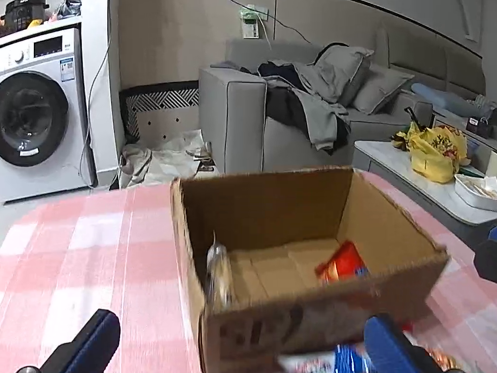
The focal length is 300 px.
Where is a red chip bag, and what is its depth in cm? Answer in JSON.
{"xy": [344, 262], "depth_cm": 36.3}
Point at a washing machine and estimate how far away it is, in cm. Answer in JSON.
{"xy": [25, 119], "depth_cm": 142.5}
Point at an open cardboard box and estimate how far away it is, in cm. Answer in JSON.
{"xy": [387, 272], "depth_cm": 22.1}
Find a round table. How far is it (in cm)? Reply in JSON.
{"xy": [69, 290], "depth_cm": 34.5}
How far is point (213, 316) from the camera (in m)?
0.194
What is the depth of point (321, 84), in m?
2.118
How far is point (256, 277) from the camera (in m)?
0.381
